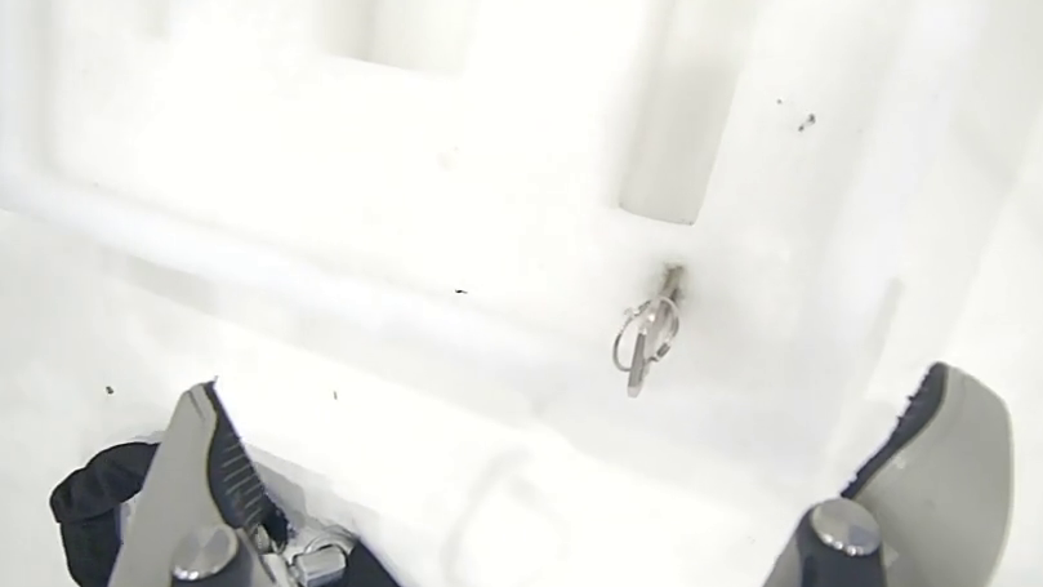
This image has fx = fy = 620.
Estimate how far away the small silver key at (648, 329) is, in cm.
16.1
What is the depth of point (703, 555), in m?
0.21
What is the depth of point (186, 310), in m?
0.27
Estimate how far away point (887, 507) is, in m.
0.08
